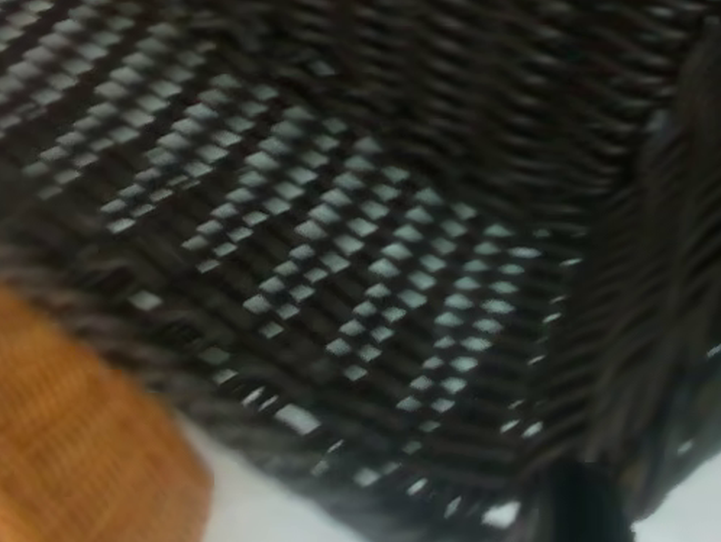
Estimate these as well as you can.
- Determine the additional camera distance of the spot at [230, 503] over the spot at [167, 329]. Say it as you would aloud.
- Eighteen centimetres
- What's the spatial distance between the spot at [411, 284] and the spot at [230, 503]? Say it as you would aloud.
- Twenty centimetres
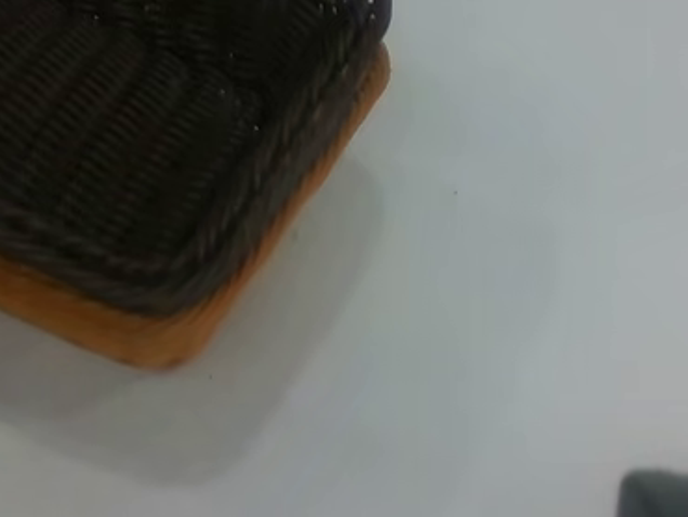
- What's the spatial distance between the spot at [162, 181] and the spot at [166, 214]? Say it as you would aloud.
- Two centimetres
